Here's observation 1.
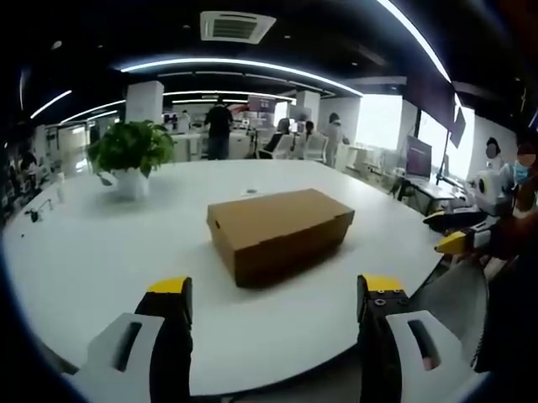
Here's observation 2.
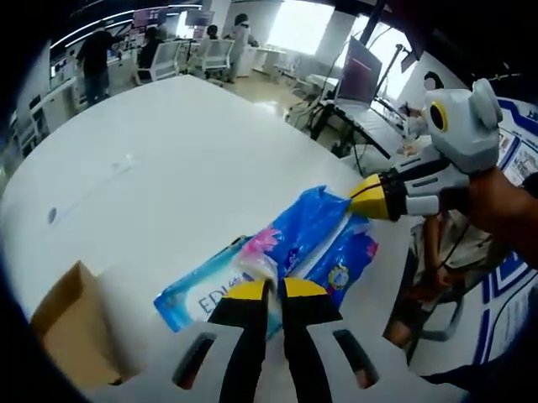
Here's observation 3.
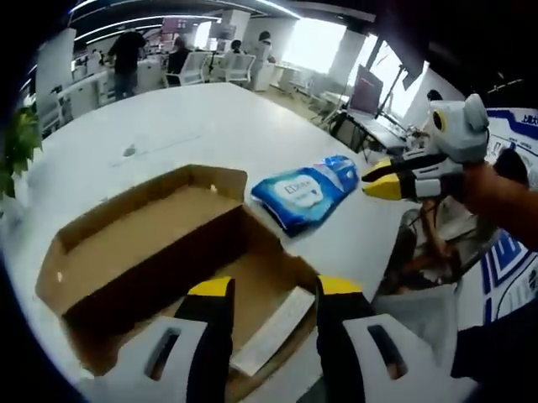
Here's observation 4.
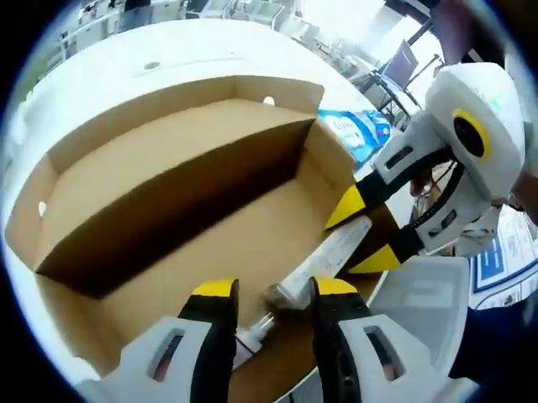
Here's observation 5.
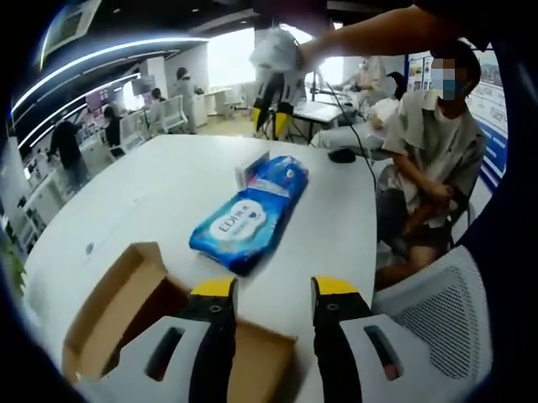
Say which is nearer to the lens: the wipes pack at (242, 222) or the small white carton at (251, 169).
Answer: wipes pack
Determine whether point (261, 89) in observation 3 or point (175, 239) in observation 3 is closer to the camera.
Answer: point (175, 239) in observation 3
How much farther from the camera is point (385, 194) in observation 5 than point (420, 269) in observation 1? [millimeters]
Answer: 388
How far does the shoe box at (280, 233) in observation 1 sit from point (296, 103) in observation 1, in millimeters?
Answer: 6896
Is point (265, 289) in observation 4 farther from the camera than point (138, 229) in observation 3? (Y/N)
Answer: N.
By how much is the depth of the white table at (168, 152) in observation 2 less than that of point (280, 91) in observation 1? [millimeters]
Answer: 5627
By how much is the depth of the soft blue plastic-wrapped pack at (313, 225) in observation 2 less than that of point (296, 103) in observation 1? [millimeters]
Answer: 5879
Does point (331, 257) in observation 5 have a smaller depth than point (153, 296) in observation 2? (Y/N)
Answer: N.
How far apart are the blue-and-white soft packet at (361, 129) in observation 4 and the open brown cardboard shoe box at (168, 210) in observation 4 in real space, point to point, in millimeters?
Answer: 376
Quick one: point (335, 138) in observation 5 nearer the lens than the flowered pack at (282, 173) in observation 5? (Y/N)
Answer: N.
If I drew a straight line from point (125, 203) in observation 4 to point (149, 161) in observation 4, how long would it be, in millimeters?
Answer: 33
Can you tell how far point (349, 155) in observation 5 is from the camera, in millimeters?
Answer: 535
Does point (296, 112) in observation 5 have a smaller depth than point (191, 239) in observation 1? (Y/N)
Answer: N.
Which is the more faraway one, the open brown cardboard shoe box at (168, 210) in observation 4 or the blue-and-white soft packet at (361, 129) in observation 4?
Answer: blue-and-white soft packet
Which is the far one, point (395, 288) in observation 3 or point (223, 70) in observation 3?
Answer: point (223, 70) in observation 3
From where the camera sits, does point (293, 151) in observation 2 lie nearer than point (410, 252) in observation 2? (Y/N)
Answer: Y.
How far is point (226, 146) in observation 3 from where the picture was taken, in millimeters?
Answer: 437
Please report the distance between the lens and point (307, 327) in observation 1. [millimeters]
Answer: 217
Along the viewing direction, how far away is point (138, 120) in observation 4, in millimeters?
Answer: 157
